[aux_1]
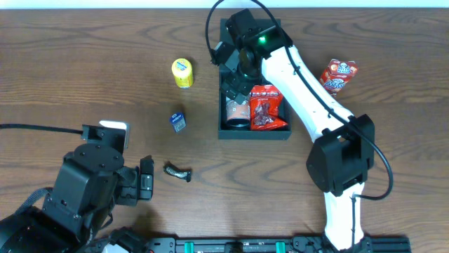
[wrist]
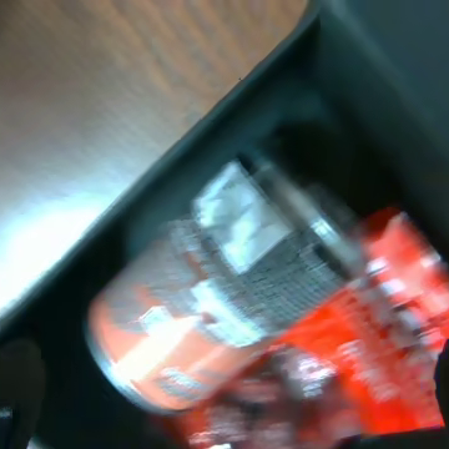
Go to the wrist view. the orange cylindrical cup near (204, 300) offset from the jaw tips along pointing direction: 52 mm
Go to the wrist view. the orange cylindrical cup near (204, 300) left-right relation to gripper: left
